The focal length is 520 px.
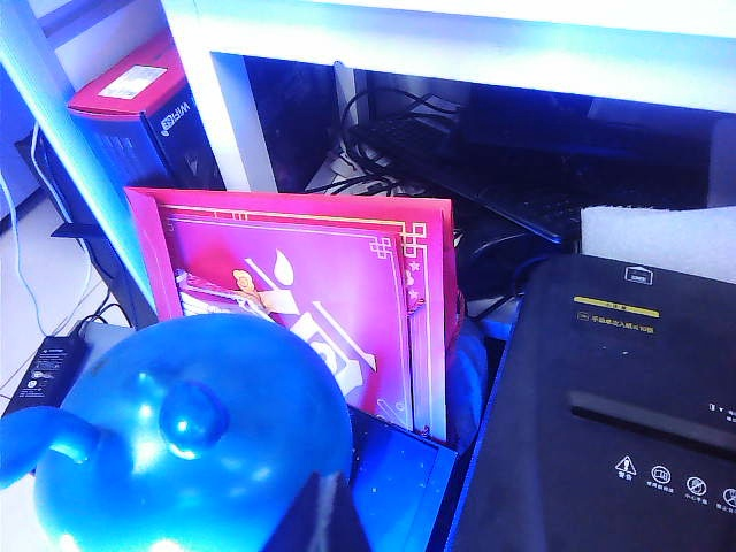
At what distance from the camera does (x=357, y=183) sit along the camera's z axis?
0.80 m

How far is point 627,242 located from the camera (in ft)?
1.66

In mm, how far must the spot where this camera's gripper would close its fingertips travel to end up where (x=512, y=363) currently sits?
360

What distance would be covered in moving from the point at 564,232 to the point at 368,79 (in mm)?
485

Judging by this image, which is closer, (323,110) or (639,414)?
(639,414)

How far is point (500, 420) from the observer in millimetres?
393

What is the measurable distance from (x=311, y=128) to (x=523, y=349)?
48.2 centimetres

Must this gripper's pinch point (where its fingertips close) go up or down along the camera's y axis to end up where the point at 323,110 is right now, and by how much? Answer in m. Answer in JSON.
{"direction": "up", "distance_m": 0.286}

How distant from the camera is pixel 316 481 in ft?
0.30

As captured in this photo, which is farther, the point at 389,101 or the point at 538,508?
the point at 389,101

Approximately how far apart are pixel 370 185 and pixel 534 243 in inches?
12.55

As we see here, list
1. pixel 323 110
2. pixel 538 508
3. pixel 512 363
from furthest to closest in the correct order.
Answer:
pixel 323 110 > pixel 512 363 > pixel 538 508

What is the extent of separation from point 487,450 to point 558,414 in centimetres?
6.4

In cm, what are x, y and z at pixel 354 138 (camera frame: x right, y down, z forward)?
(-3.1, -21.2, 81.6)

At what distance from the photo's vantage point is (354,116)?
2.879 feet

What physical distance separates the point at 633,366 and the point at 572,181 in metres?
0.24

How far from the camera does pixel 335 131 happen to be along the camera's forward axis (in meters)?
0.86

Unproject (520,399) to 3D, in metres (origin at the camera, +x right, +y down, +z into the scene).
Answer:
(0.113, 0.097, 0.406)

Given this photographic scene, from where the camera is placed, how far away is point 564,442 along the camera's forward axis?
14.79 inches

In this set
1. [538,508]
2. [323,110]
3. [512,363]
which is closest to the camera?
[538,508]

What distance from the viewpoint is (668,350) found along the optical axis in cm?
41.7

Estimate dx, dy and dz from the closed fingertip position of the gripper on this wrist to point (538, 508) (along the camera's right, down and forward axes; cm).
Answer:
(11.4, 11.3, 24.1)

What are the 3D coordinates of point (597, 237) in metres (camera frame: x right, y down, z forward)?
(0.220, -0.036, 0.518)

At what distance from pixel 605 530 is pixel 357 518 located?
30.8 cm

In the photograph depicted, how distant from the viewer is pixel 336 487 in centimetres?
8.9
